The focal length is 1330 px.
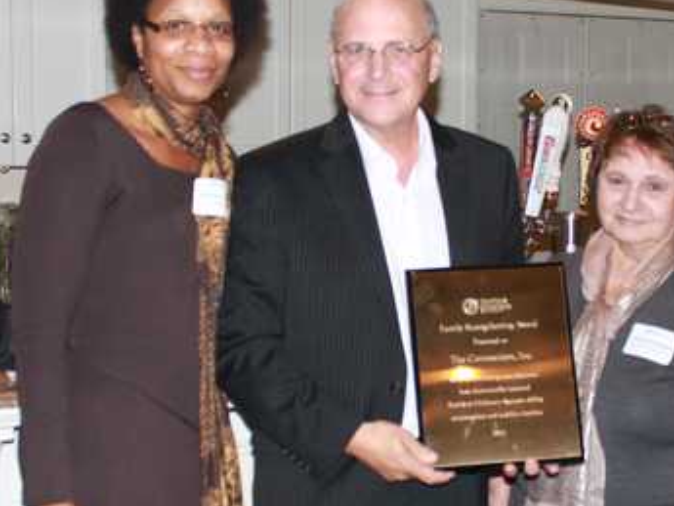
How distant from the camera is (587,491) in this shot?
225 cm

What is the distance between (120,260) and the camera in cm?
216

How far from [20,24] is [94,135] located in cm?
313

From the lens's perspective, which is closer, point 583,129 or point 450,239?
point 450,239

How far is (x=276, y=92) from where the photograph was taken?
5.51 m

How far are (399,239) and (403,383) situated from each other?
248mm

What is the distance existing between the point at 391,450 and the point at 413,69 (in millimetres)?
631

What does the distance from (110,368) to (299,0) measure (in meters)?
3.59

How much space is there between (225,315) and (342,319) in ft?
0.64

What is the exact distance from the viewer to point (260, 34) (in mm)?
2412

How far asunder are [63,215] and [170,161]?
0.22 metres

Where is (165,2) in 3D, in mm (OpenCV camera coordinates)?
(-283, -414, 2258)

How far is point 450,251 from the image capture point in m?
2.30

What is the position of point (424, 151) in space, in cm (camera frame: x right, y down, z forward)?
(15, -18, 234)

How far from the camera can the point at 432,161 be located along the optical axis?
2.34 meters

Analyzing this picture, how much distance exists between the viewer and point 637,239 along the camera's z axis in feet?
7.50

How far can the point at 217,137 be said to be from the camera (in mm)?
2330

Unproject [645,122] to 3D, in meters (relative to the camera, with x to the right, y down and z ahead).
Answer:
(0.54, -0.23, 2.31)

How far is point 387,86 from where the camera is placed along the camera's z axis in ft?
7.25

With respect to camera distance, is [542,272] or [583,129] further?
[583,129]
